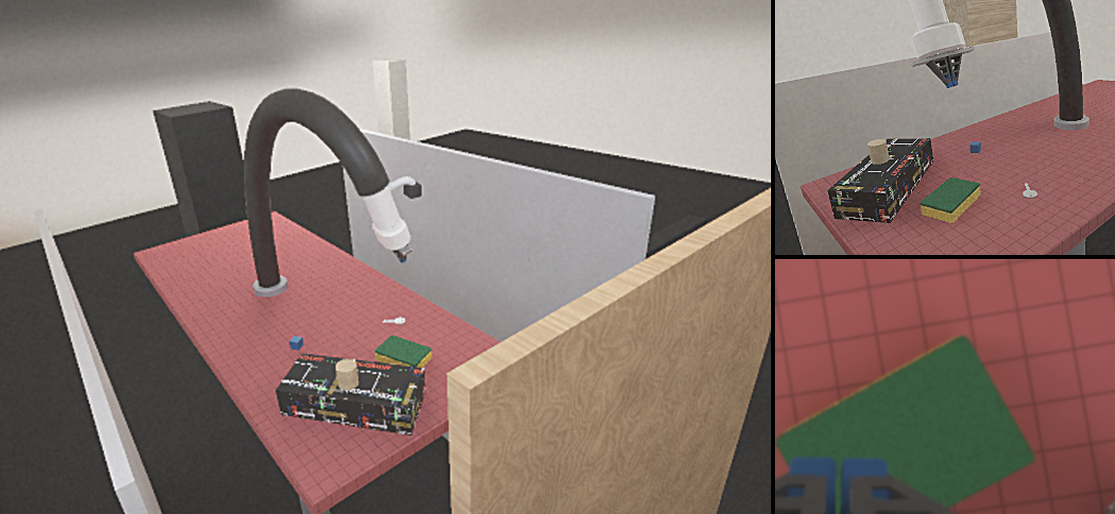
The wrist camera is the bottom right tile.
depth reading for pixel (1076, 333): 345 millimeters.
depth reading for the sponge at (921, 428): 316 millimeters.
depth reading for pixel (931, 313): 340 millimeters.
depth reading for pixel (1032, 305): 343 millimeters.
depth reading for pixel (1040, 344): 344 millimeters.
